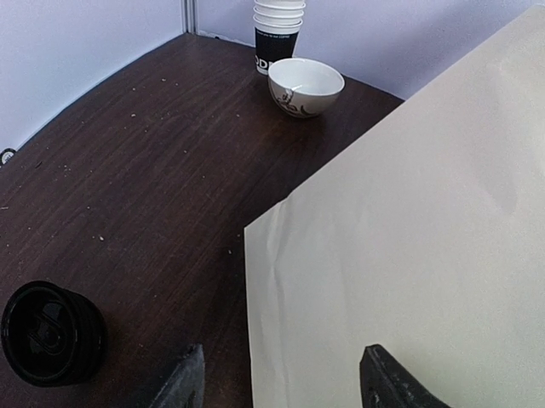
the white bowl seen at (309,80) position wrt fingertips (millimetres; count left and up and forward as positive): -44, 106, 428
